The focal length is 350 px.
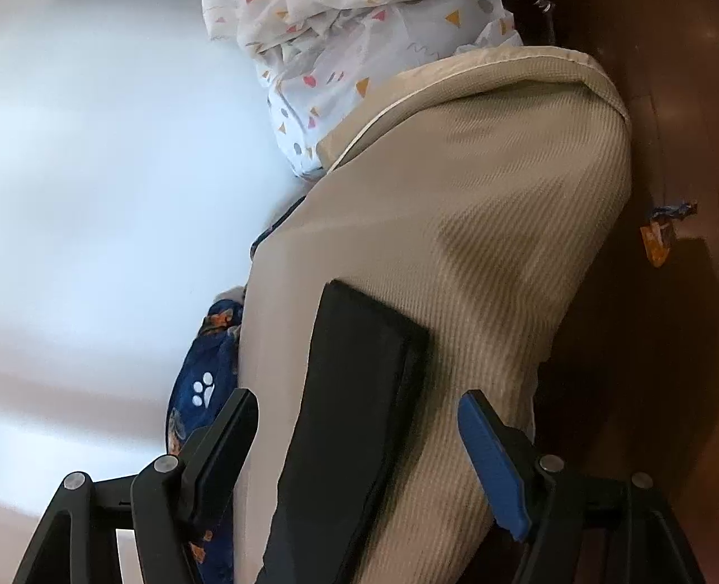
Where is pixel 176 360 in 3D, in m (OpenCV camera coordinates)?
(-0.435, 0.159, 0.725)

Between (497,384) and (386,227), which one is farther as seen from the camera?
(386,227)

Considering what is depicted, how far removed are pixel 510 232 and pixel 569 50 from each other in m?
0.229

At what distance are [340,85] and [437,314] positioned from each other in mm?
443

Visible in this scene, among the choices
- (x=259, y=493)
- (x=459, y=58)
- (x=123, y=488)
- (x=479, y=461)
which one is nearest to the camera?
(x=123, y=488)

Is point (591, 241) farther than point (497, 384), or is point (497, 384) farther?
point (591, 241)

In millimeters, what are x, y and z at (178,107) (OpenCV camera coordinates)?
(-432, -449, 657)

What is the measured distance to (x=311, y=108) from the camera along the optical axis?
1.855ft

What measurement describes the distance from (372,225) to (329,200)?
0.525ft

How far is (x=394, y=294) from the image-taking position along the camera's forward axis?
201 mm

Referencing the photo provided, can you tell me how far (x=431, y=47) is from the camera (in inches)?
13.37

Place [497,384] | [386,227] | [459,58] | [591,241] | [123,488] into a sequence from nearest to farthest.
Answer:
[123,488], [497,384], [591,241], [386,227], [459,58]

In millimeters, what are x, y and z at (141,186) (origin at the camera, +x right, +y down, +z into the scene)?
(-499, -246, 650)

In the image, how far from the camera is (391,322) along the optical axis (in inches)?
7.29

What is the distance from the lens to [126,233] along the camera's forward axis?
0.649m

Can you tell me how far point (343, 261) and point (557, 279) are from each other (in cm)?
16.7

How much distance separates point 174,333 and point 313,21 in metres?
0.720

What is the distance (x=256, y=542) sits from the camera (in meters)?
0.409

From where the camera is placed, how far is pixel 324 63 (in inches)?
20.49

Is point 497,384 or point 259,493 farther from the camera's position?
point 259,493

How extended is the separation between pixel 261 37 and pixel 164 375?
772 mm

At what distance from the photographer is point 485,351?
13.7 centimetres

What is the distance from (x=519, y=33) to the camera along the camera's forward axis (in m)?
0.329
